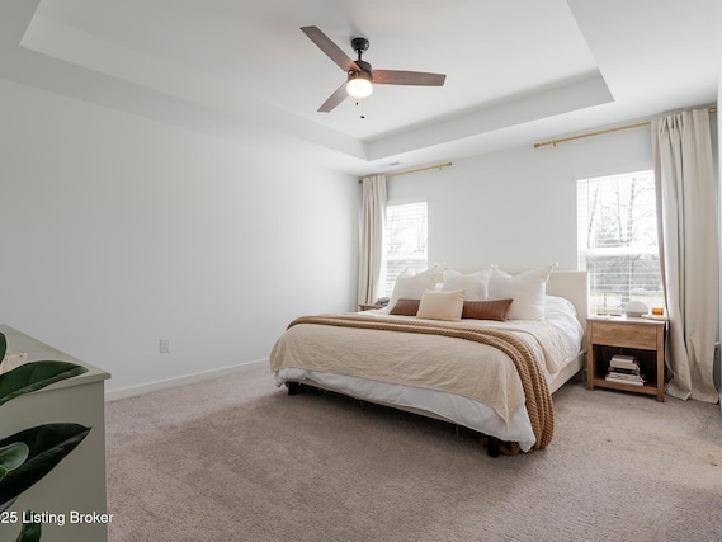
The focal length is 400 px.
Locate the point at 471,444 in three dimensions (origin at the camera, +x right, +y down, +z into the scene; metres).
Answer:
(0.68, 1.06, 2.42)

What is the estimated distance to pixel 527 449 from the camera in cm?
221

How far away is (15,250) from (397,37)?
3.18 metres

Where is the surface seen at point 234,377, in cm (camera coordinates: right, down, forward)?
(-130, 110, 419)

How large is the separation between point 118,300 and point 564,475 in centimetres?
358

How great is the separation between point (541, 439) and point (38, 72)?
413 cm

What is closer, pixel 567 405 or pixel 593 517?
pixel 593 517

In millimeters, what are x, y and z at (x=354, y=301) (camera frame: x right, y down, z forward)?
(-87, 447, 5903)

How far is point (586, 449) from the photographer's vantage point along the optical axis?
232 centimetres

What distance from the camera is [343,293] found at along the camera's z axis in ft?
18.7

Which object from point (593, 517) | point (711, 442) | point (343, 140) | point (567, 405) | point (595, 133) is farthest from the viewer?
point (343, 140)

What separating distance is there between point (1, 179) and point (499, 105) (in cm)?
418

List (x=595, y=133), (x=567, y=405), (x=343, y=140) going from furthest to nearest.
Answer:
(x=343, y=140)
(x=595, y=133)
(x=567, y=405)

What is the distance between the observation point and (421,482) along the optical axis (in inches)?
79.1

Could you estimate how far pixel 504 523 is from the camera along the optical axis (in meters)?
1.67

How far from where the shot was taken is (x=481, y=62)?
3.15 metres

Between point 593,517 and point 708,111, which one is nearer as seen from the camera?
point 593,517

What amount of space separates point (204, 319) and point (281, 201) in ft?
5.36

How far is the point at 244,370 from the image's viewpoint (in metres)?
4.46

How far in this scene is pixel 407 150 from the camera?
15.3ft

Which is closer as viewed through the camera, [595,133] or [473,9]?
[473,9]

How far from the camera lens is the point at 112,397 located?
343 centimetres

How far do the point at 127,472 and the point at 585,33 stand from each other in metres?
3.64
